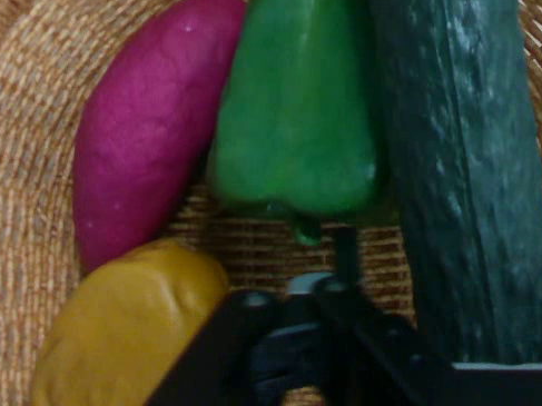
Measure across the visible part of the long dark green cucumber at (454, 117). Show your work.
Real size ≈ 3.8 cm
Edge pixels: (386, 126), (532, 108)
Size in the image = sqrt((532 - 386)^2 + (126 - 108)^2) = 147 px
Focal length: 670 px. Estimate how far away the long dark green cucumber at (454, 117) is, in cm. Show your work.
Distance from the camera = focal length * real size / size in the image = 670 * 3.8 / 147 = 17.3 cm
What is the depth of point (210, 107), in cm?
24.4
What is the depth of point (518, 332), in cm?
16.2
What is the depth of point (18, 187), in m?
0.25
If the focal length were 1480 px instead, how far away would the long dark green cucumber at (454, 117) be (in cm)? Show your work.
Distance from the camera = focal length * real size / size in the image = 1480 * 3.8 / 147 = 38.3 cm
